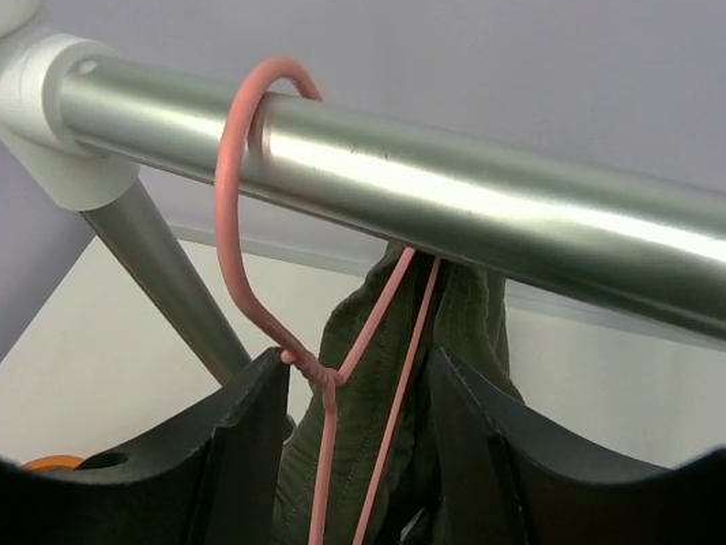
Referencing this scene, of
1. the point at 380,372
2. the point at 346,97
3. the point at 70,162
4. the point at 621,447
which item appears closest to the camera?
the point at 70,162

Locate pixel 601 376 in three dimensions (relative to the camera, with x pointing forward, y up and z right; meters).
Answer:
(0.589, -0.117, 0.266)

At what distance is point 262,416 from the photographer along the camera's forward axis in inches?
4.38

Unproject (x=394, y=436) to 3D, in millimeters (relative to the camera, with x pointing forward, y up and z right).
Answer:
(273, -85, 16)

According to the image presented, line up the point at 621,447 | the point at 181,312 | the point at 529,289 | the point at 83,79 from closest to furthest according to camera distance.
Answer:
the point at 83,79 < the point at 181,312 < the point at 621,447 < the point at 529,289

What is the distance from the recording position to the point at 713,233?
67 millimetres

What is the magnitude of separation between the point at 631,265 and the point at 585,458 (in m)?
0.027

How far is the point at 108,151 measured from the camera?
0.111 m

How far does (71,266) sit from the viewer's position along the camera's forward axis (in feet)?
2.768

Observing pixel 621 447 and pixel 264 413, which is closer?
pixel 264 413

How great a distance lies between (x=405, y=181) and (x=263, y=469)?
0.070m

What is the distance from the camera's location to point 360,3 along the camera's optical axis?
1.378ft

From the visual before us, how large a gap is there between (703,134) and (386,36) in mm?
258

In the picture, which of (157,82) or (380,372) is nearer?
(157,82)

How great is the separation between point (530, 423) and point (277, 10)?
44.6cm

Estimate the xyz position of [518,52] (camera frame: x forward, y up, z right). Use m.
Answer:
(0.408, 0.167, 0.118)

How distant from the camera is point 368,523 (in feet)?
0.816

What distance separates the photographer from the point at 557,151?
1.538 feet

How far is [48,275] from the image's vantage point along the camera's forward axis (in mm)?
805

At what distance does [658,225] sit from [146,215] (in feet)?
0.454

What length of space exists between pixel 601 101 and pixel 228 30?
0.325m

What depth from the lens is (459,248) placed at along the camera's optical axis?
0.081m
